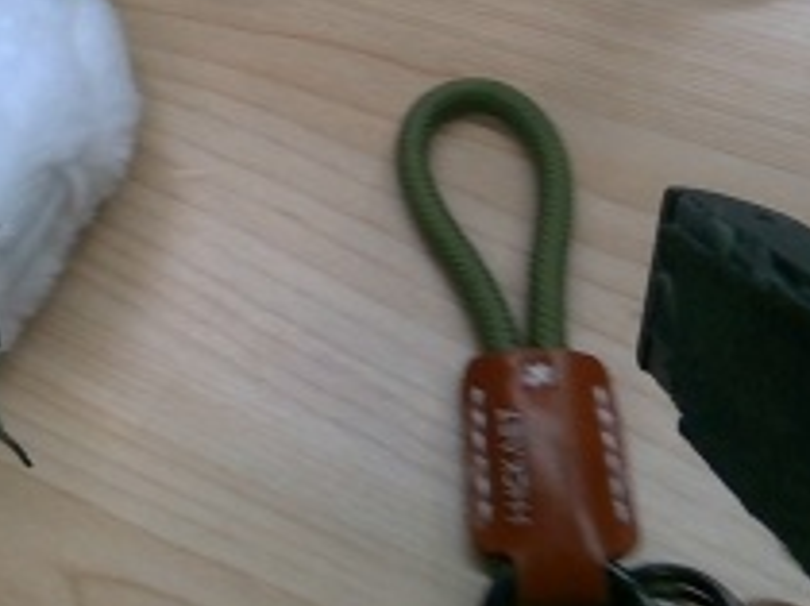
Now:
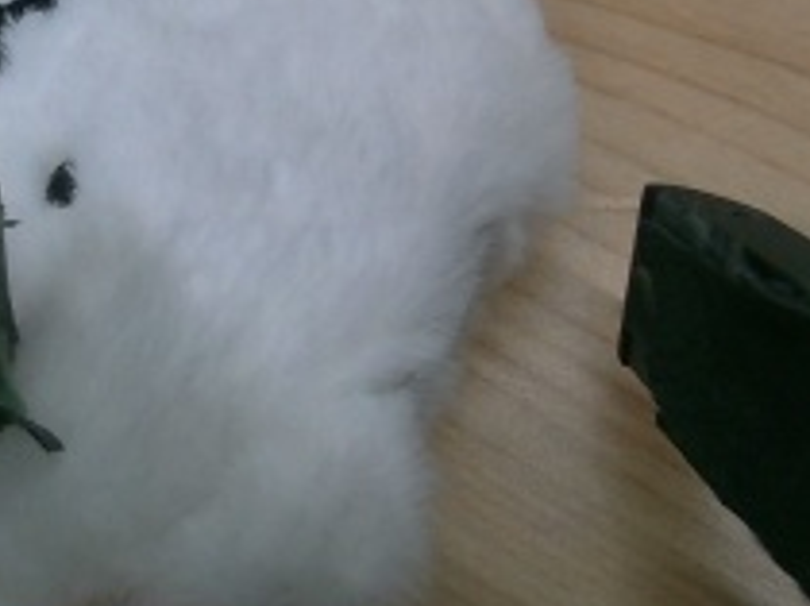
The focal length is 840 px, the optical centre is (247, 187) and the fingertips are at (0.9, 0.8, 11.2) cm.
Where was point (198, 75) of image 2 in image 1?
out of view
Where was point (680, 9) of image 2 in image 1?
[241, 56]
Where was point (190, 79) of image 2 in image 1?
out of view
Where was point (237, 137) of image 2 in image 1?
out of view
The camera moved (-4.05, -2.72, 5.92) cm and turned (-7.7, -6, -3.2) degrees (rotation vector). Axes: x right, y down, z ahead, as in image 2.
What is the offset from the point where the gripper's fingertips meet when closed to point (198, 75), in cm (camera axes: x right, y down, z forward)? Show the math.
In image 1: out of view, so can't triangulate
Estimated depth ≈ 11.0 cm
Right of the camera = (x - centre x) × depth / focal length = (198 - 247) × 11.0 / 840 = -0.6 cm
Down from the camera = (y - centre y) × depth / focal length = (75 - 187) × 11.0 / 840 = -1.5 cm
From the fingertips = (right, down, depth) - fingertips = (-0.6, -1.5, 11.0) - (0.9, 0.8, 11.2) = (-1.5, -2.3, -0.2) cm
Would closing now pinch that exact spot? no
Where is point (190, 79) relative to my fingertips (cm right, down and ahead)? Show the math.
In image 1: out of view, so can't triangulate
Estimated depth ≈ 11.0 cm
Right of the camera = (x - centre x) × depth / focal length = (190 - 247) × 11.0 / 840 = -0.7 cm
Down from the camera = (y - centre y) × depth / focal length = (79 - 187) × 11.0 / 840 = -1.4 cm
From the fingertips = (right, down, depth) - fingertips = (-0.7, -1.4, 11.0) - (0.9, 0.8, 11.2) = (-1.6, -2.2, -0.2) cm
Would closing now pinch that exact spot? no
